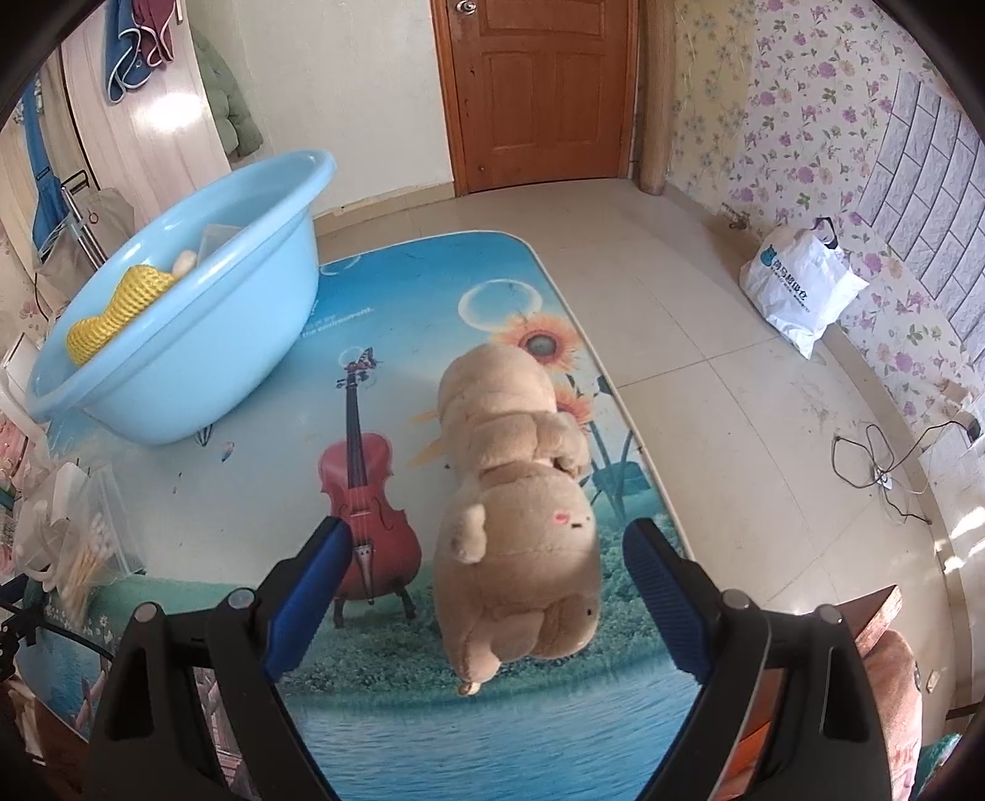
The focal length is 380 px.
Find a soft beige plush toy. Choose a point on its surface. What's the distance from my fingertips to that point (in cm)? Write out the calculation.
Where the fingertips would meet: pixel (491, 519), depth ≈ 12.9 cm
Soft beige plush toy: pixel (514, 524), depth ≈ 9.2 cm
Ahead = object depth - fingertip depth = 9.2 - 12.9 = -3.7 cm
Right of the fingertips ≈ 0.6 cm
Down from the fingertips ≈ -0.9 cm
Total distance = √(ahead² + right² + down²) = √((-3.7)² + 0.6² + (-0.9)²) = 3.9 cm
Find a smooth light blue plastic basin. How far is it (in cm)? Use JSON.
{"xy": [184, 345], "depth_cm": 12.0}
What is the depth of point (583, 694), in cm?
10.0
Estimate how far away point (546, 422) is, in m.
0.113
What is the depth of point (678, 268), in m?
1.099
